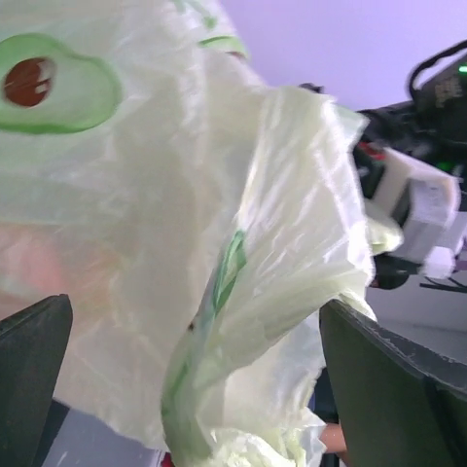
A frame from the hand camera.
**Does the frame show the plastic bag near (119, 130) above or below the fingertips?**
In the frame, the plastic bag near (119, 130) is above the fingertips.

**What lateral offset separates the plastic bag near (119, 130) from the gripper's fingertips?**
About 3.0 cm left.

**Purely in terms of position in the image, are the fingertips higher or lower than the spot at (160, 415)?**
In the image, the fingertips appear higher than the spot at (160, 415).

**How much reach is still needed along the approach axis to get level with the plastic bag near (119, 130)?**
The plastic bag near (119, 130): 6.0 cm.

